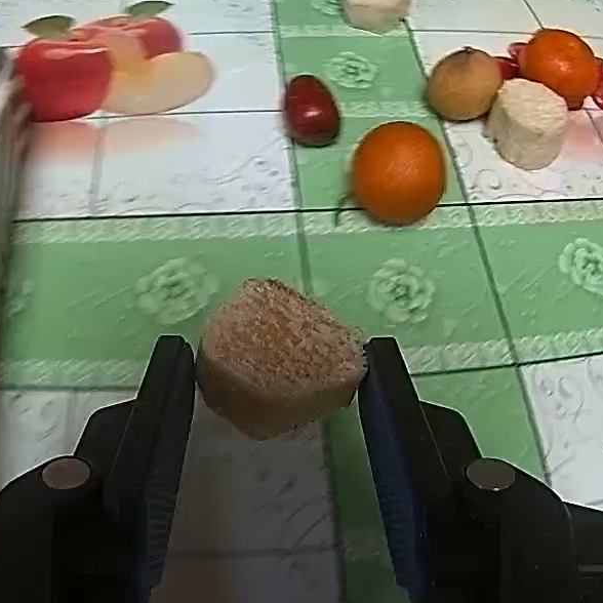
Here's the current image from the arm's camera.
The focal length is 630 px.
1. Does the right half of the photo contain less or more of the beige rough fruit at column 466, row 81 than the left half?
more
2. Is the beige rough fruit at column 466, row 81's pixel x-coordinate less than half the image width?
no
